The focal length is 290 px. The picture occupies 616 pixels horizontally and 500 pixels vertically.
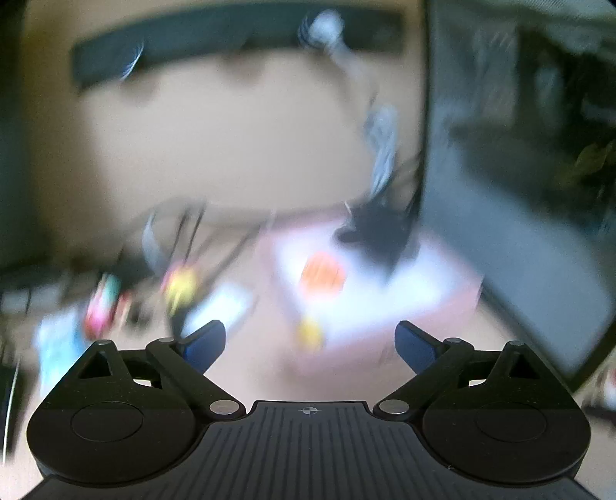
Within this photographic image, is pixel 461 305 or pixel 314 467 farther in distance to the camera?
pixel 461 305

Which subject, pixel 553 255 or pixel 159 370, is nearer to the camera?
pixel 159 370

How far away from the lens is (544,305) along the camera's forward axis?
22.4cm

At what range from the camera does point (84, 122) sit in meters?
0.294

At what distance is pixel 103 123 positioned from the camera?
0.307 metres

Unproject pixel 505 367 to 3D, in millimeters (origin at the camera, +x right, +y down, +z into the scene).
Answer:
(59, 34, 67)

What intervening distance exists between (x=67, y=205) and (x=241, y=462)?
0.495 metres

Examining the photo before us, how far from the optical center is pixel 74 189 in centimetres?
33.4

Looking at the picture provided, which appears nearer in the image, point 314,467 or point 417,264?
point 314,467

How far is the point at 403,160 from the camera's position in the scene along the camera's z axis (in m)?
0.466

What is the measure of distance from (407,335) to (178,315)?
0.279m

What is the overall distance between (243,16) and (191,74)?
4.25 inches

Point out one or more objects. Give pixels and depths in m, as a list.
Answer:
- pink box (385,338): 0.241 m

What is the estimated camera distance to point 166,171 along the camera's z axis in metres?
0.377

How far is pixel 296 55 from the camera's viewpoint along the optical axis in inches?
13.42

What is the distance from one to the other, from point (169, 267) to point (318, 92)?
1.103 feet

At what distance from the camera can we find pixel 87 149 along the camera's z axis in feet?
1.033

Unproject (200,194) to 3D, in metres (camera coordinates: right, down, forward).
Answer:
(-0.164, -0.093, 0.411)
